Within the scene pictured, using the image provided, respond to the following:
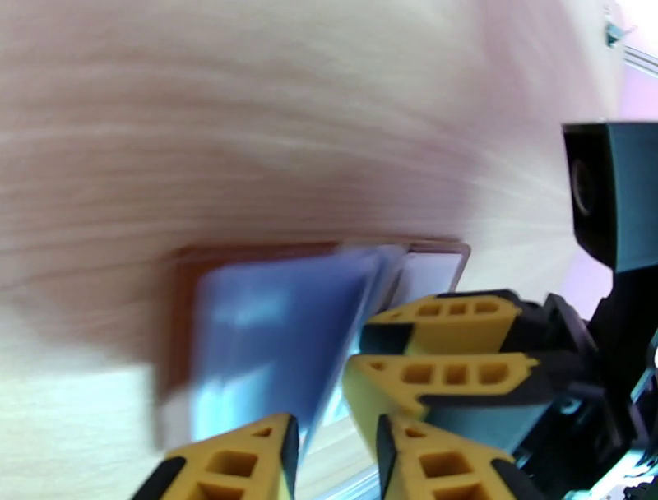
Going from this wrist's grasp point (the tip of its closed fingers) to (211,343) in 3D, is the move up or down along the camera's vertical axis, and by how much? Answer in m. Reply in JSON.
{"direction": "up", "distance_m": 0.021}

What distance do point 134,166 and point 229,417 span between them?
10.0 centimetres

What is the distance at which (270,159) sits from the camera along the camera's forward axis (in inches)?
3.49

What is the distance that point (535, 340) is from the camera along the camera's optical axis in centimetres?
11.6

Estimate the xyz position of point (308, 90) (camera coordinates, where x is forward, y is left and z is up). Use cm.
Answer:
(8.5, 0.7, 4.5)

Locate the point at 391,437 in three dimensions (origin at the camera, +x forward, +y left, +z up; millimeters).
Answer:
(75, -14, -44)

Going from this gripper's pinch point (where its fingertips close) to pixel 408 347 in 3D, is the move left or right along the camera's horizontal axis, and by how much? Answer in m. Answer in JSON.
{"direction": "right", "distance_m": 0.028}

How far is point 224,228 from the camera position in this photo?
9.0cm

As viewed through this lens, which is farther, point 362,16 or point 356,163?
point 356,163

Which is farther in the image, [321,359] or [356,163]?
[321,359]

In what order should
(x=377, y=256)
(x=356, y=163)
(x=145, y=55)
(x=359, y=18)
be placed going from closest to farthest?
(x=145, y=55) → (x=359, y=18) → (x=356, y=163) → (x=377, y=256)

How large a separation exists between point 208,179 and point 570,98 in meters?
0.290

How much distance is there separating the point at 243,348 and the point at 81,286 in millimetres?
59

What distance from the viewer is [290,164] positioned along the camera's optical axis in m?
0.093

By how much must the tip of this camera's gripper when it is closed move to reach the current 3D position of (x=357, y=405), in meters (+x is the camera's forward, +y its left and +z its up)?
(0.020, -0.006, -0.002)

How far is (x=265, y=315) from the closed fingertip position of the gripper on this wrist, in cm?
4.4

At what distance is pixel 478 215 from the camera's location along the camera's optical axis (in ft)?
0.584

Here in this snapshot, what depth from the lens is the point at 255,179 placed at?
8.9 centimetres

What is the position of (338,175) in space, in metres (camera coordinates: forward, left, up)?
(0.106, -0.002, 0.025)

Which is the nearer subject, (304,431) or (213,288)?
(213,288)

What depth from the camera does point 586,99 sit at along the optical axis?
0.805 feet

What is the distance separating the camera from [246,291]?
0.103 metres

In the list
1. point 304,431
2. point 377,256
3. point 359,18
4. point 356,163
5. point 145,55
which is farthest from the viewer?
point 304,431

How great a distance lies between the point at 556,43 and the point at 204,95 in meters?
0.234

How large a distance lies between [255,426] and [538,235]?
0.998ft

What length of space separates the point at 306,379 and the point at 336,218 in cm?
7.2

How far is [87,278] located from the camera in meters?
0.069
